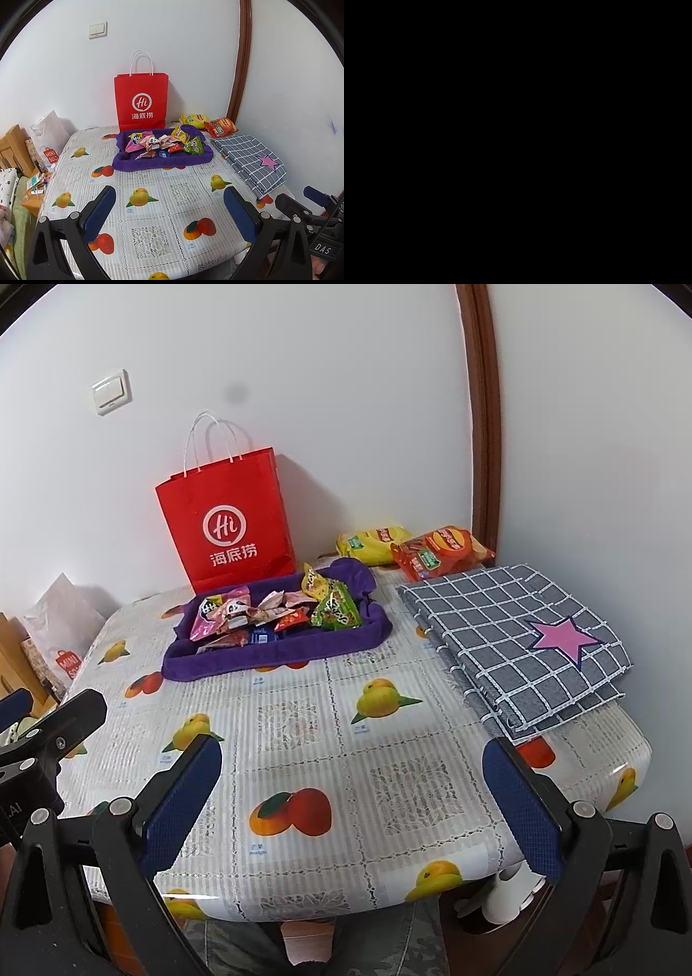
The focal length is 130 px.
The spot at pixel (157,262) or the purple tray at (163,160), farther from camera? Farther: the purple tray at (163,160)
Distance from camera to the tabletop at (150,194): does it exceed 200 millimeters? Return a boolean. True
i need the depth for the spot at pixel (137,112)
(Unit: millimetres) It's 557 millimeters away.
